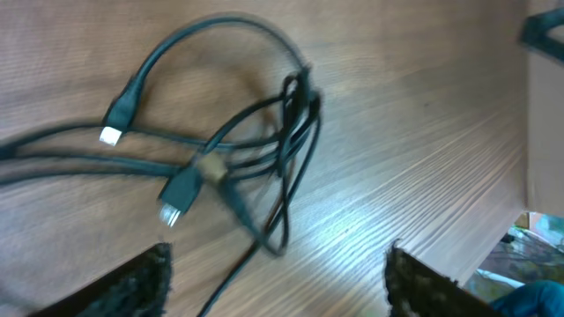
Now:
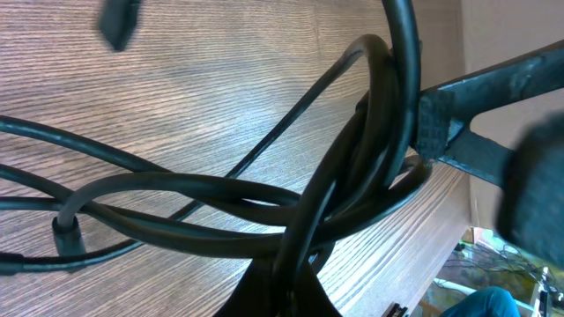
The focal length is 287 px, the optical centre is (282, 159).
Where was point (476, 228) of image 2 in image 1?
[532, 213]
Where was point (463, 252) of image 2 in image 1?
[513, 244]
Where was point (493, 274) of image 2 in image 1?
[547, 269]
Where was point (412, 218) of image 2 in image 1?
[465, 197]
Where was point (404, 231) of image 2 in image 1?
[457, 208]
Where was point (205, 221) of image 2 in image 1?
hidden
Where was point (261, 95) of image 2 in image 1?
[334, 73]
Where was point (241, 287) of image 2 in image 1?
on the gripper
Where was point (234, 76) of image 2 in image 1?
[313, 56]
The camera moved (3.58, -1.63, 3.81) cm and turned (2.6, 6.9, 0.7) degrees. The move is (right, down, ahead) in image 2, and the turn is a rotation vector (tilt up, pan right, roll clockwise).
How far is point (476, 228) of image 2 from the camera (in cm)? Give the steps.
Match in image 1: (532, 213)
Lens distortion: small
With the camera's turn undone = (532, 213) rotated by (-2.6, -6.9, -0.7) degrees = (479, 219)
Disparity in y = 219 - 228 = -9 px, too small to triangulate
Estimated depth ≈ 70.9 cm
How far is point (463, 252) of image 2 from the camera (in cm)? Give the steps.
Match in image 1: (513, 244)
Lens distortion: small
With the camera's turn undone = (513, 244) rotated by (-2.6, -6.9, -0.7) degrees = (464, 248)
Disparity in y = 248 - 252 = -4 px, too small to triangulate
Estimated depth ≈ 219.8 cm
